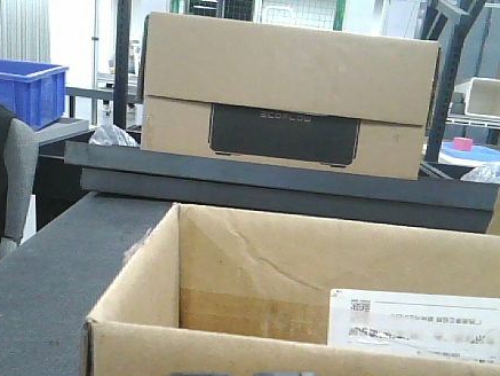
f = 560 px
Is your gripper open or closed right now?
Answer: I can't tell, because my gripper isn't clearly visible in this view.
I'm wondering whether the black label seen at 284,134 is less wide than 0.05 m. Answer yes or no.
Answer: no
how long is the black label seen at 284,134 actually, not in the image
Reply in plain English.
Answer: The span of the black label seen at 284,134 along its longest direction is 0.255 m.
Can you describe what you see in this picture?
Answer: I see an open cardboard box on a dark surface, with a closed cardboard box on a dark ledge behind it and a blue plastic bin off to the left in what looks like an industrial workspace.
